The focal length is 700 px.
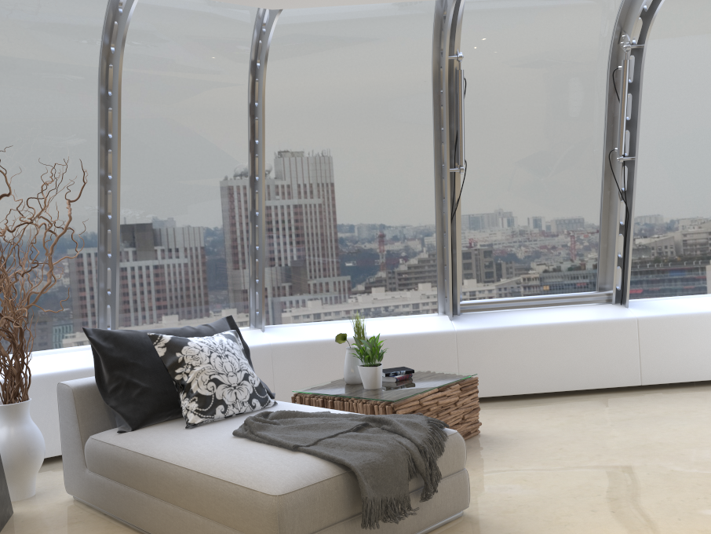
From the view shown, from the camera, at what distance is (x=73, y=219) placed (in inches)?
204

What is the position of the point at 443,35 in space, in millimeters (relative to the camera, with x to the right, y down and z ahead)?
(689, -1801, 5446)

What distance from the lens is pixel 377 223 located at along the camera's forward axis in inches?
238

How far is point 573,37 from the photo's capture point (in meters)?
5.60

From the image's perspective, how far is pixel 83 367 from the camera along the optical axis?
499cm

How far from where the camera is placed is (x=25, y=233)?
502cm

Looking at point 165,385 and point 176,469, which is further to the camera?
point 165,385

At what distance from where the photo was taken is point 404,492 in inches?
115

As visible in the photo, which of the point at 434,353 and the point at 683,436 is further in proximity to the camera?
the point at 434,353

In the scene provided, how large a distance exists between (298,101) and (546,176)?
2.20 m

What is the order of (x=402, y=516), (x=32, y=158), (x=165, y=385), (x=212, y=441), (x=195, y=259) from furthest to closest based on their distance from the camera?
(x=195, y=259) > (x=32, y=158) > (x=165, y=385) > (x=212, y=441) > (x=402, y=516)

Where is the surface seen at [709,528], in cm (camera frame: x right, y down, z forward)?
(154, 114, 300)

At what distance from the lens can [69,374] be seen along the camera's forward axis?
4917mm

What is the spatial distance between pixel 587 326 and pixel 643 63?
2.14 metres

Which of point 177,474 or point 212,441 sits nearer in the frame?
point 177,474

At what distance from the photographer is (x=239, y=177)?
5819 millimetres

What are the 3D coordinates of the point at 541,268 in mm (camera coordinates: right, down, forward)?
(1673, 11, 6228)

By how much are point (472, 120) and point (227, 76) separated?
2.02m

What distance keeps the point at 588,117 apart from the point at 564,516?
3698 millimetres

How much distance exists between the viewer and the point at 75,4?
4650mm

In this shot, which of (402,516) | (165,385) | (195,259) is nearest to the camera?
(402,516)

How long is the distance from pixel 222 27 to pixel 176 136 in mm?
890

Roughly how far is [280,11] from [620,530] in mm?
3842
